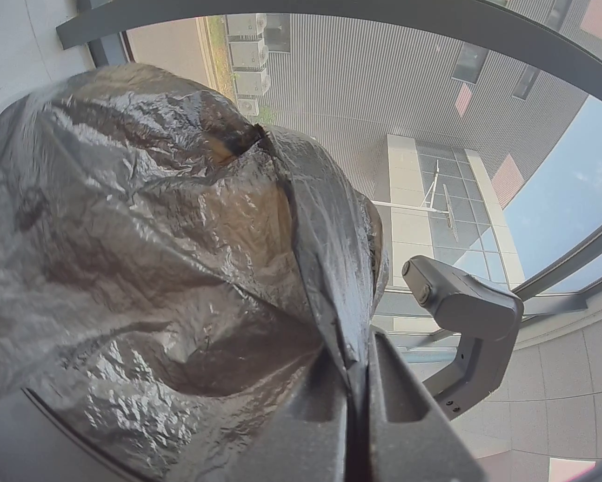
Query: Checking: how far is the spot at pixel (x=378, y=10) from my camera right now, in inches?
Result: The camera is 8.8 inches from the spot at pixel (x=378, y=10).
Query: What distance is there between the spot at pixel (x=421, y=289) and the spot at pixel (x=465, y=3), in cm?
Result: About 37.1 centimetres, straight-line.
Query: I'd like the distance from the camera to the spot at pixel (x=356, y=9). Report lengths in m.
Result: The depth is 0.231 metres.
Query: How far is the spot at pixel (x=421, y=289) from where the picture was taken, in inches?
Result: Approximately 7.9 inches.
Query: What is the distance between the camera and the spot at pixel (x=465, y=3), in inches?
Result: Around 6.8 inches.
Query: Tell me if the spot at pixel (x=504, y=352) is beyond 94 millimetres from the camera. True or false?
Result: True.
